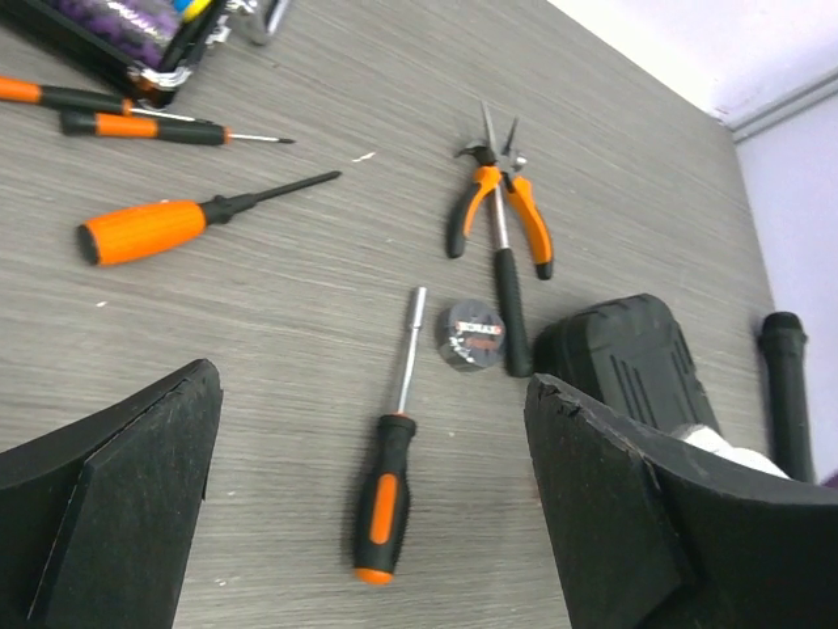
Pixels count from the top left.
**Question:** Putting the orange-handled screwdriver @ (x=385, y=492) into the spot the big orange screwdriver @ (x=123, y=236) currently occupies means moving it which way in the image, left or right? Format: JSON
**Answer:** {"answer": "left"}

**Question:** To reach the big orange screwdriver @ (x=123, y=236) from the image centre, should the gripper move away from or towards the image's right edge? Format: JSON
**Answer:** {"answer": "away from"}

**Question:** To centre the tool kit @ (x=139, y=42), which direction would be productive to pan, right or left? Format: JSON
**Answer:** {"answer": "left"}

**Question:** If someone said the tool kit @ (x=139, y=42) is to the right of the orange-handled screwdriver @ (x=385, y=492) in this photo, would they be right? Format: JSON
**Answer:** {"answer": "no"}

